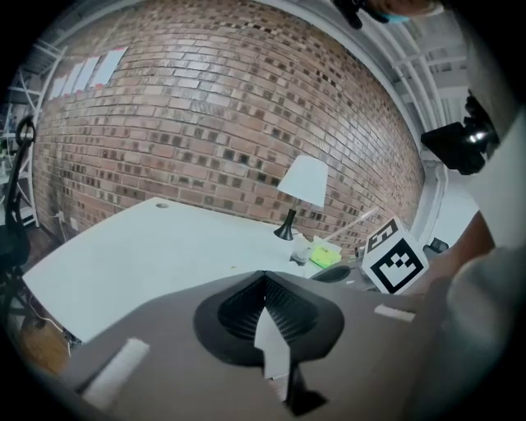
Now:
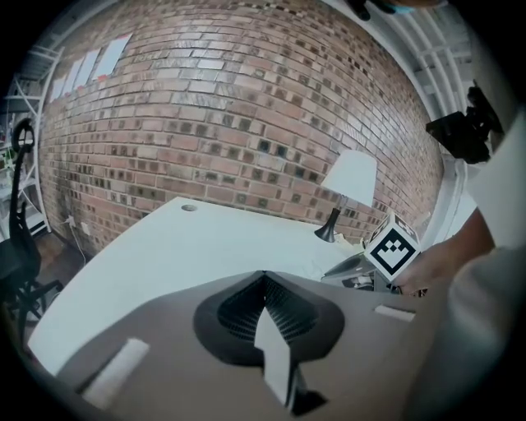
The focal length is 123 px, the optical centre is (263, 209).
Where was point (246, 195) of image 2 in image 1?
[214, 197]
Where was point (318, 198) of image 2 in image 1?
[281, 201]
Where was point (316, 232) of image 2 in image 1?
[275, 231]
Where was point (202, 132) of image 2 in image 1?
[177, 143]
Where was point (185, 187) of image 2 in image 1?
[162, 188]
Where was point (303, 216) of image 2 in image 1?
[267, 217]
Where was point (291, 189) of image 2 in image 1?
[254, 192]
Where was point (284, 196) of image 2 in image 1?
[248, 199]
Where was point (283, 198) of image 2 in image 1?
[247, 201]
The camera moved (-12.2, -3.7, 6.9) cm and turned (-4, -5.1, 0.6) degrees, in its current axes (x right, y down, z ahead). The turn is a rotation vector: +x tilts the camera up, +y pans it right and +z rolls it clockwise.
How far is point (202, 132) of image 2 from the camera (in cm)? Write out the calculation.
In image 1: (177, 143)
Lens distortion: too large to triangulate
Estimated depth ≈ 41.4 cm
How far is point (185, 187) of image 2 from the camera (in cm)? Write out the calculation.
In image 1: (162, 188)
Lens distortion: too large to triangulate
Estimated depth ≈ 47.5 cm
